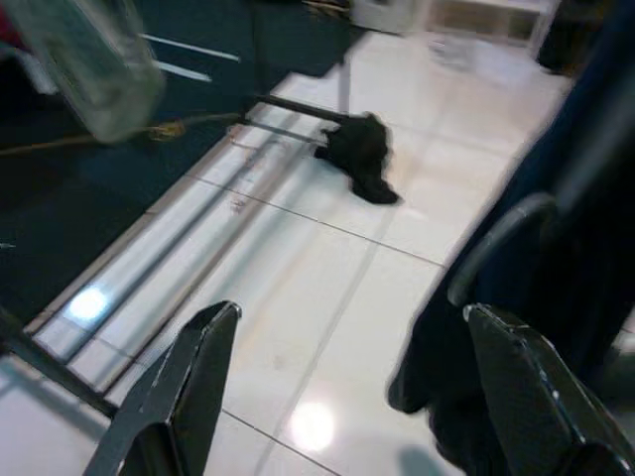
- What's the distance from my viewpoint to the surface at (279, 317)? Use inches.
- ~37.9 inches
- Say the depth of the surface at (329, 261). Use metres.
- ~1.071 metres
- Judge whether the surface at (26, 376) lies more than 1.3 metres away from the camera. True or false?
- false
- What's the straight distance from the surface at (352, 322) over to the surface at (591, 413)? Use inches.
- ~35.4 inches
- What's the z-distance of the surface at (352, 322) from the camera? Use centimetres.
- ~95.2 centimetres
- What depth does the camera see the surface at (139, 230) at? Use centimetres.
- ~112.4 centimetres
